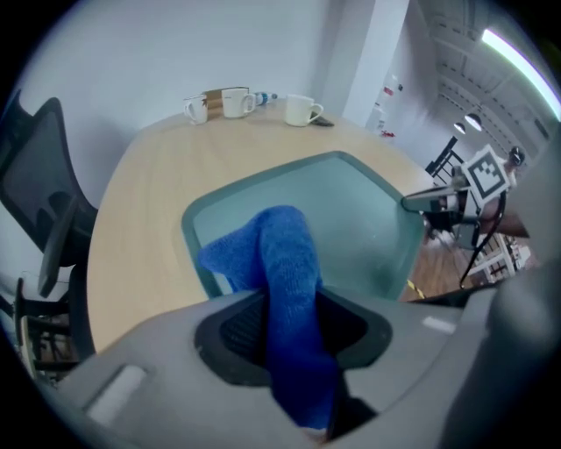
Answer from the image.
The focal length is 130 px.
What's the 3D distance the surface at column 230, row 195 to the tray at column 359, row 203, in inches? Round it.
roughly 8 in

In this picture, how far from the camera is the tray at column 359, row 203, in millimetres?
roughly 208 mm

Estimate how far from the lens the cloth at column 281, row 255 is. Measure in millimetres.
roughly 97 mm

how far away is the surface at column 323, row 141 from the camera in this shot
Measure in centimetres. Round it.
roughly 33 cm

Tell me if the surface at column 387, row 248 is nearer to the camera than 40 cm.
yes

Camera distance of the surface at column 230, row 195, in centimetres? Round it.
roughly 18 cm

